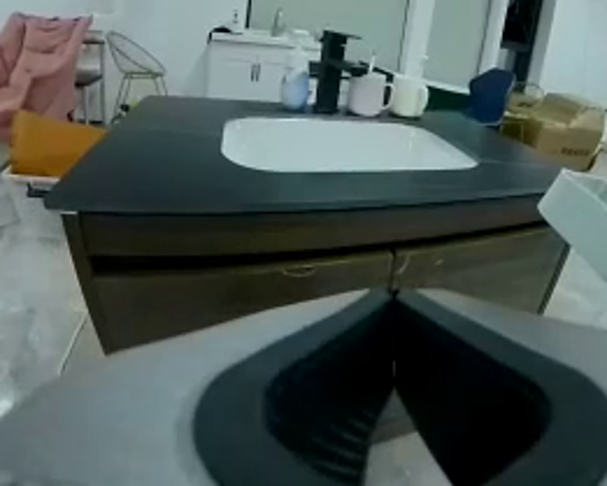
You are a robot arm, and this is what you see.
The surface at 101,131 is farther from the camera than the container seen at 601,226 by 1.49 meters.
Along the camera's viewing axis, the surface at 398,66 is 3.14 meters out.
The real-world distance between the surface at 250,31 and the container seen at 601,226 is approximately 3.06 meters.
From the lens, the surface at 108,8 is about 2.30 meters away.
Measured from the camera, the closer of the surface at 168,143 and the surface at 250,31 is the surface at 168,143.
